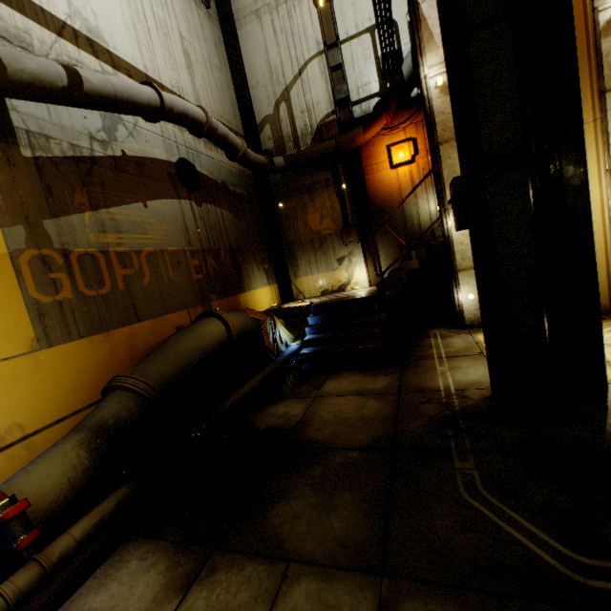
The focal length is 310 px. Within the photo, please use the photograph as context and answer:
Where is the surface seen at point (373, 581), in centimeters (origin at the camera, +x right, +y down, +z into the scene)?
(50, 201, 222)

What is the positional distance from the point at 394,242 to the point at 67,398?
939 centimetres

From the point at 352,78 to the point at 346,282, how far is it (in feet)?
21.5

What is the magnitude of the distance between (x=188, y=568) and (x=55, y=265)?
449cm

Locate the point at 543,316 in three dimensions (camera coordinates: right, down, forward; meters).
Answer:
(2.84, 0.13, 3.64)

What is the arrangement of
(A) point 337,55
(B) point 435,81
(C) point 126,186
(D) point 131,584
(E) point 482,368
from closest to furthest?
(D) point 131,584 < (E) point 482,368 < (C) point 126,186 < (B) point 435,81 < (A) point 337,55

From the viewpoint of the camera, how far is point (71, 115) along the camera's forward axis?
5238 mm

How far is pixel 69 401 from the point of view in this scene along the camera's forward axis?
4.55 meters

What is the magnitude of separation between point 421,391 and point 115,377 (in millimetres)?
4629

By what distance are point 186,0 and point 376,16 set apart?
225 inches

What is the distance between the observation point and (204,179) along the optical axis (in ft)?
27.8

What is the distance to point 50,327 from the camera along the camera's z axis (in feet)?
14.6

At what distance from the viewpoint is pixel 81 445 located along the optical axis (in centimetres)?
357

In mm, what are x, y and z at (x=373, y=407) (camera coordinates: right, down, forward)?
(1062, 1582, 4754)

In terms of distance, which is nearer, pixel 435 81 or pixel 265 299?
pixel 435 81

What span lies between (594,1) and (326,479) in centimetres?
966

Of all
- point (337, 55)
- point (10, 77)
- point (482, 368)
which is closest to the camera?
point (10, 77)

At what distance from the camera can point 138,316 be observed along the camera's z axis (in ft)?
19.3

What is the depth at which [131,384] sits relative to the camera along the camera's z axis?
13.9ft

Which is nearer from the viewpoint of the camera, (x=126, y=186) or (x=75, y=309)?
(x=75, y=309)

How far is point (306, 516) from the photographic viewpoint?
2.94 m

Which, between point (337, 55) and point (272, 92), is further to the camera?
point (272, 92)

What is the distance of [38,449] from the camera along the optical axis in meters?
4.12
